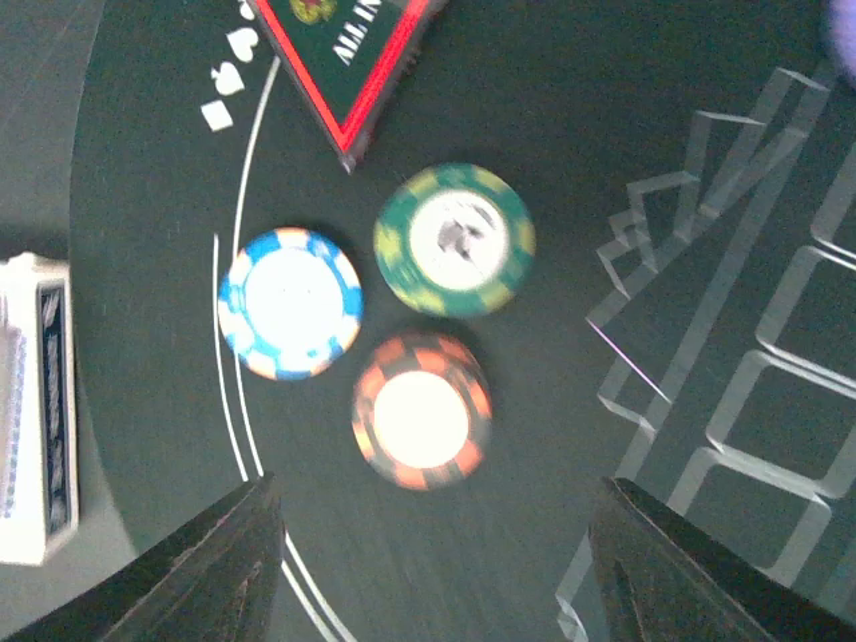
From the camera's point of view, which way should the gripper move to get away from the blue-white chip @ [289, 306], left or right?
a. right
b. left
a. right
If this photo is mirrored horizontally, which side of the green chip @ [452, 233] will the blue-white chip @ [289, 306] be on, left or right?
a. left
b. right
b. right
